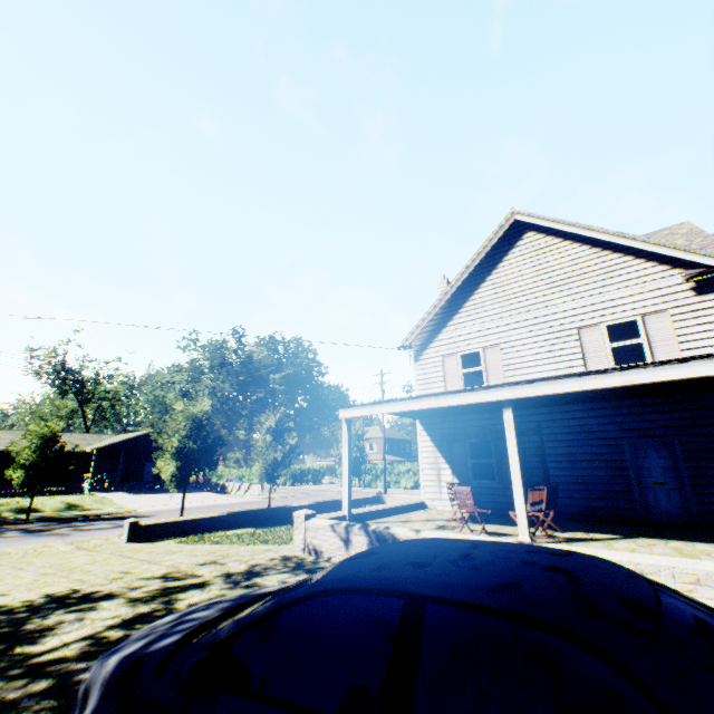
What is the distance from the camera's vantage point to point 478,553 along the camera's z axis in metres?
2.19

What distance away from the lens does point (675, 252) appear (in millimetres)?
10703

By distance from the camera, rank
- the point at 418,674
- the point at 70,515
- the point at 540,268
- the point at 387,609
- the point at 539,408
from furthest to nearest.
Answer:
the point at 70,515
the point at 540,268
the point at 539,408
the point at 387,609
the point at 418,674

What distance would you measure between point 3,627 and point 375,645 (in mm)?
6681

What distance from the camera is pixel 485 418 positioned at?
13516 millimetres

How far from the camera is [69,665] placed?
13.5ft

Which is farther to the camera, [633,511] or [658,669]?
[633,511]

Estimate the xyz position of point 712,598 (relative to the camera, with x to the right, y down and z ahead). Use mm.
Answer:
(4689, 3187, 4711)

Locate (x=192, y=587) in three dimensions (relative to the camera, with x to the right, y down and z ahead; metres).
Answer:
(-3.10, 4.35, 6.73)

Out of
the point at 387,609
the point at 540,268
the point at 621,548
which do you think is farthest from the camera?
the point at 540,268

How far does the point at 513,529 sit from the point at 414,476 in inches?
1494

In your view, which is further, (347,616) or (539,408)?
(539,408)

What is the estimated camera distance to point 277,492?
44.8 meters

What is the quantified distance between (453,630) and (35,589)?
930 cm

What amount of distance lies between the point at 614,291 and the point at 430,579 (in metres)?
13.3

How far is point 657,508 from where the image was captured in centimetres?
1010

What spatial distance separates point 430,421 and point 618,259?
28.7 feet

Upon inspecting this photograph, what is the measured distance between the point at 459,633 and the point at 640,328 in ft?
42.4

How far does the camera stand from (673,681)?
124 cm

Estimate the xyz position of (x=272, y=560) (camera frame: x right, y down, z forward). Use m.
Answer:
(-2.02, 4.89, 8.57)

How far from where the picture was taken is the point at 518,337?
13430 millimetres

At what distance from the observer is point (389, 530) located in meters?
7.82
